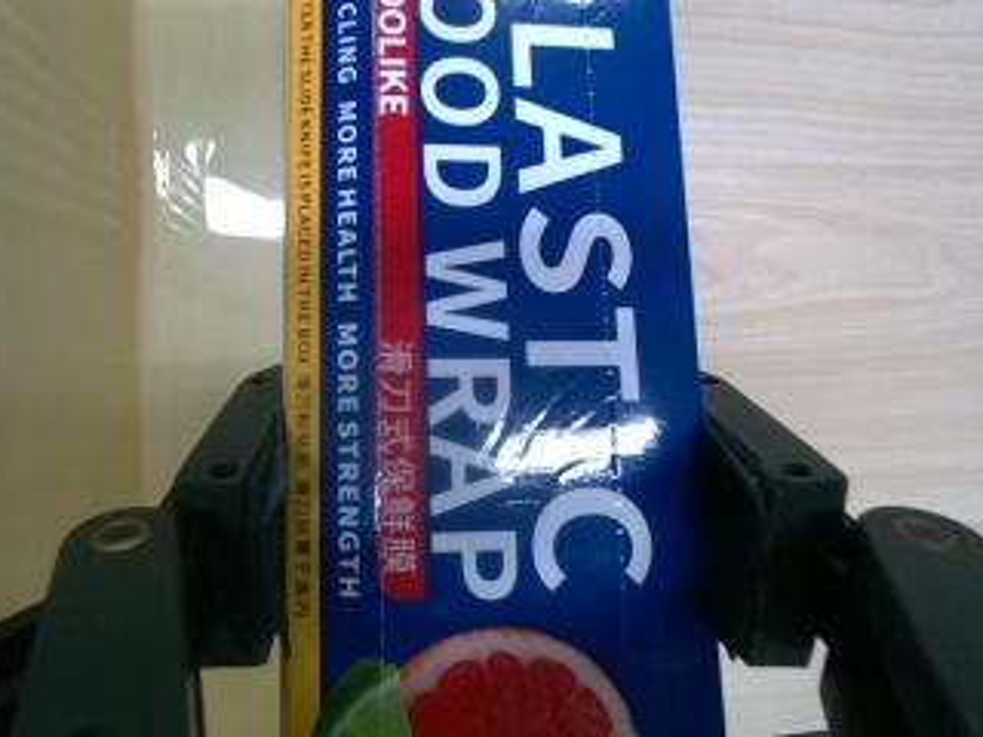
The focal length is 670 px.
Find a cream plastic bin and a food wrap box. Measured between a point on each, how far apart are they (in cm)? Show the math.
Cream plastic bin: pixel (59, 265), depth ≈ 20.0 cm
Food wrap box: pixel (496, 394), depth ≈ 8.7 cm
Difference across the image ≈ 12.2 cm
Depth difference = 20.0 − 8.7 = 11.3 cm
Total distance = √(difference across the image² + depth difference²) = √(12.2² + 11.3²) = 16.6 cm
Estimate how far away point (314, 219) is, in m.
0.090
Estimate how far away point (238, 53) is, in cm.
26.9
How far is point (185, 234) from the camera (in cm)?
27.2
